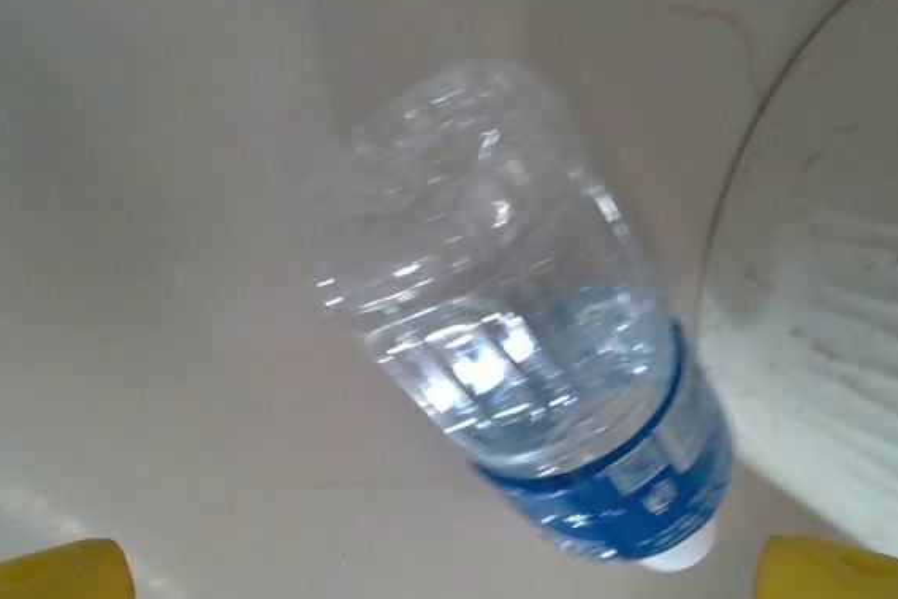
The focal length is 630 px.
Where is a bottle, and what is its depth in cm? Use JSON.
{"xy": [534, 344], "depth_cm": 12.4}
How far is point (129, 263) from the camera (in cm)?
13.3
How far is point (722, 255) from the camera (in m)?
0.211
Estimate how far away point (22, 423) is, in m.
0.135
